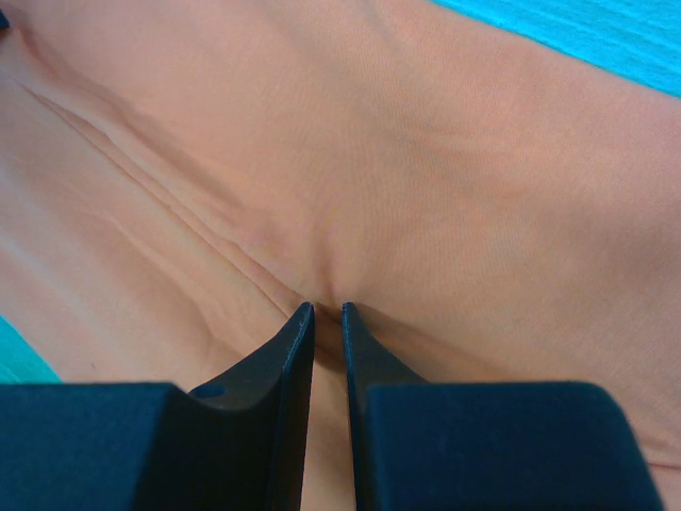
The estimated depth of point (17, 339) from the camera is 8.3 in.
Of point (1, 267) and point (355, 166), the one farther from the camera is point (1, 267).
The real-world distance between point (245, 166) and point (9, 134) is approximately 5.6 in.
The camera is separated from point (245, 166) by 6.1 in.
The camera sees point (529, 322) at a depth of 5.1 in.
Seen from the camera, point (9, 134) lies further off than point (194, 93) by about 1.7 in.
In the real scene, point (355, 166) and point (194, 93) are separated by 2.9 in, point to point.
Measured point to point, point (1, 267) and point (529, 322) are 9.7 in apart.
